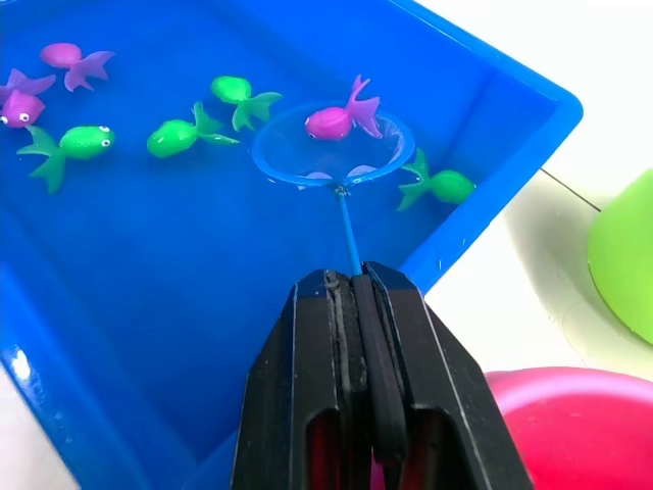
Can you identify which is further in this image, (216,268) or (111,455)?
(216,268)

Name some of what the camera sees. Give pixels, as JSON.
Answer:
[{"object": "net", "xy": [333, 146]}]

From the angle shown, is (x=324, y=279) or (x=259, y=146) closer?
(x=324, y=279)

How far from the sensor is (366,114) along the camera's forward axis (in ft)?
0.627

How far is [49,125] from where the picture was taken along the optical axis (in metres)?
0.210

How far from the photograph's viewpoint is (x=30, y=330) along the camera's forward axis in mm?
105

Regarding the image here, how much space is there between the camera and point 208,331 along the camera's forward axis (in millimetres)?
165

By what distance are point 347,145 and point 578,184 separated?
15.1 centimetres

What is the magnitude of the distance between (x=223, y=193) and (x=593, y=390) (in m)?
0.170

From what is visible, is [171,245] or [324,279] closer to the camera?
[324,279]

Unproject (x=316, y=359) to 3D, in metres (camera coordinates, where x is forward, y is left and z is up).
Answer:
(0.060, 0.001, -0.018)

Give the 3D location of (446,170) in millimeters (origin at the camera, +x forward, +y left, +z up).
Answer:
(206, -62, 37)

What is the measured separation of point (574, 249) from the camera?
222 mm

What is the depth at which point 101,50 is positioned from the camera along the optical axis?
235 mm

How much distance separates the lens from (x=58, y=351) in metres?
0.112

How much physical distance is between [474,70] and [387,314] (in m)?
0.158

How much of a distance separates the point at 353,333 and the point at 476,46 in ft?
0.548

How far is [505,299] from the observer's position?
0.669 feet
